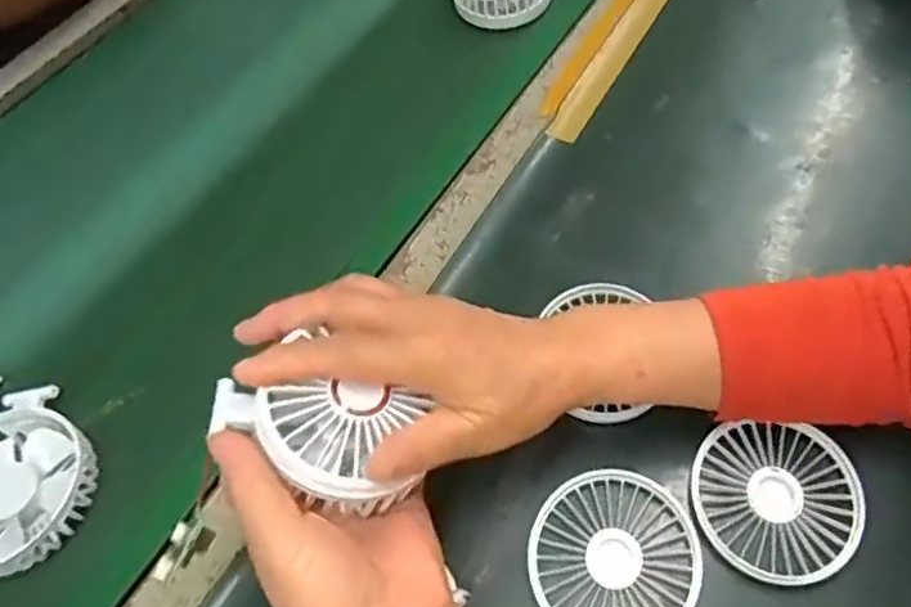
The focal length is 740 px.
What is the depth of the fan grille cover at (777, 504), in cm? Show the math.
Edge pixels: (690, 504), (866, 504)
Actual size ≈ 9.7 cm
Size in pixels = 866 - 690 = 176 px
Depth = focal length × actual size / size in pixels = 740 × 9.7 / 176 = 40.8 cm
